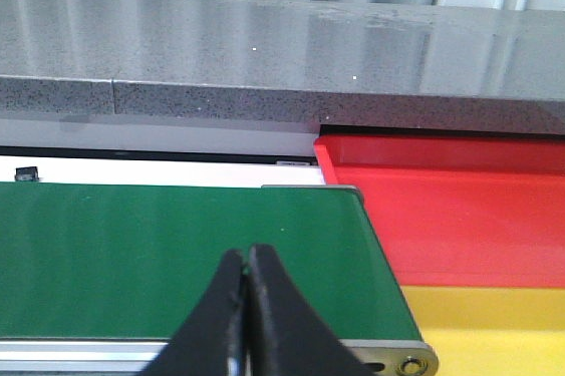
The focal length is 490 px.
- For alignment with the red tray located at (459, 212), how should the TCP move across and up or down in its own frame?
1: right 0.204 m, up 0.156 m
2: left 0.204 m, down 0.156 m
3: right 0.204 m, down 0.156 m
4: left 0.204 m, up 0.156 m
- 3
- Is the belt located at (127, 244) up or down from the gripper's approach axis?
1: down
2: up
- 1
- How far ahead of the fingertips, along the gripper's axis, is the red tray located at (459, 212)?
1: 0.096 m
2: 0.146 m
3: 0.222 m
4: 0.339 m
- 4
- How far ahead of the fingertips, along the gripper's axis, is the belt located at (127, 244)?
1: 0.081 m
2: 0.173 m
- 2
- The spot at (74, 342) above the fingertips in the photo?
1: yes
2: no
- 2
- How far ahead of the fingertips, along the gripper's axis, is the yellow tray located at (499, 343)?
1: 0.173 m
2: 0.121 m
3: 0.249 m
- 1
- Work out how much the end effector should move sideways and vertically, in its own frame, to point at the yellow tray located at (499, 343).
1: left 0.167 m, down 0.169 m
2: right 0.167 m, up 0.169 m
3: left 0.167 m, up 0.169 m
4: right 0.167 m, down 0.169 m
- 4
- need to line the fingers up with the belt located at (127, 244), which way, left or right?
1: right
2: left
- 2
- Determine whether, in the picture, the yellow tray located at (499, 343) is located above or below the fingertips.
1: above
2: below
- 2
